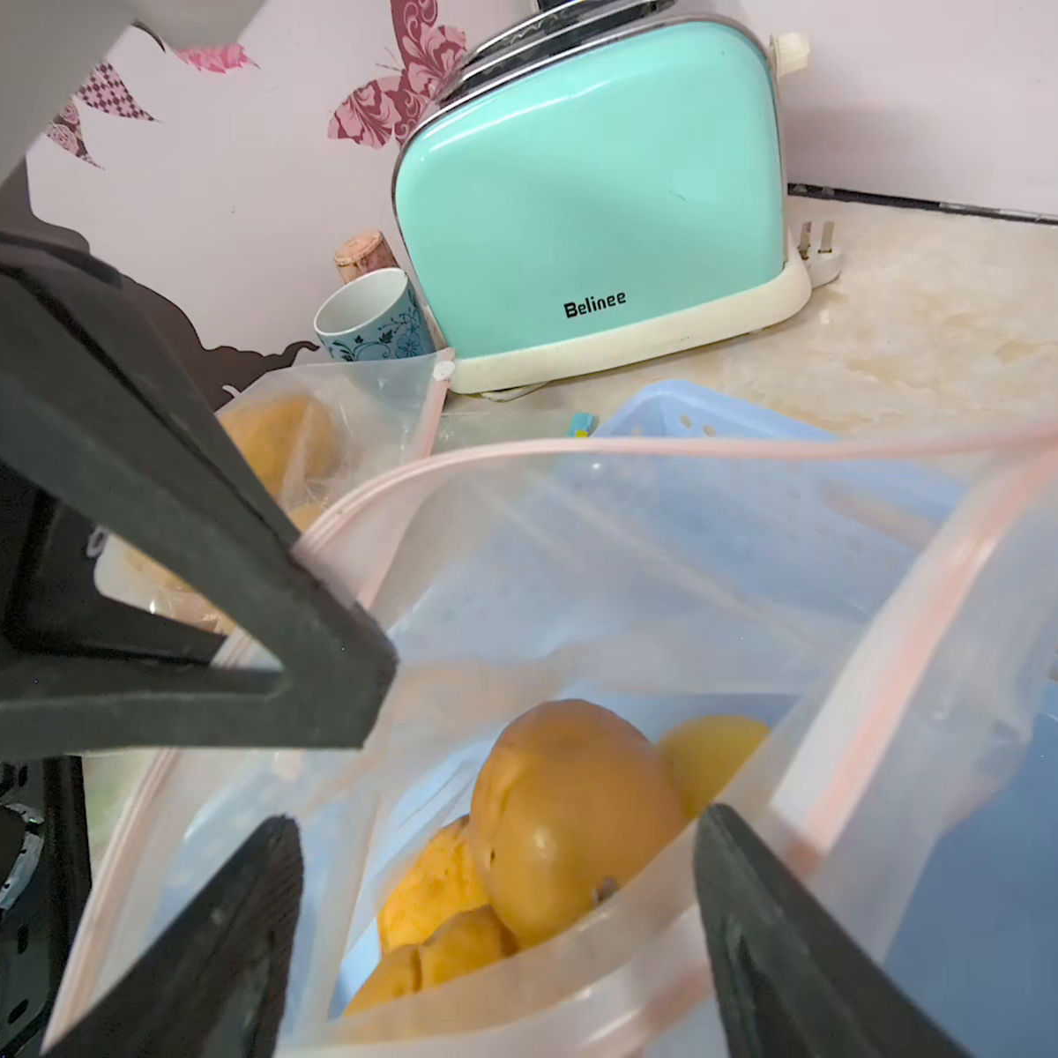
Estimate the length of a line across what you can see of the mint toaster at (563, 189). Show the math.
Actual span ~ 23.8 cm
Edges: (398, 223), (778, 146)
Span in the image = sqrt((778 - 398)**2 + (223 - 146)**2) = 388 px
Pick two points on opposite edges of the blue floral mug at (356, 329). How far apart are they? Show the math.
Actual span ~ 7.4 cm
Edges: (323, 343), (418, 305)
Span in the image = sqrt((418 - 323)**2 + (343 - 305)**2) = 102 px
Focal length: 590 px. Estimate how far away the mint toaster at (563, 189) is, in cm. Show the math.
Distance from the camera = focal length * actual span / span in the image = 590 * 23.8 / 388 = 36.2 cm
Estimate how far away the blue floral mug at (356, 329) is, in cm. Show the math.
Distance from the camera = focal length * actual span / span in the image = 590 * 7.4 / 102 = 42.8 cm
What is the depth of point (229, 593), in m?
0.086
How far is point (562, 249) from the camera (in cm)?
39.4
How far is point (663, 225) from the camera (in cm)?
37.4
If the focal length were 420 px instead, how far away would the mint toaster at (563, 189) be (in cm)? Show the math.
Distance from the camera = focal length * actual span / span in the image = 420 * 23.8 / 388 = 25.8 cm
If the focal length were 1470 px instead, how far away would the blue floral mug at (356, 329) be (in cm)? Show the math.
Distance from the camera = focal length * actual span / span in the image = 1470 * 7.4 / 102 = 106.6 cm
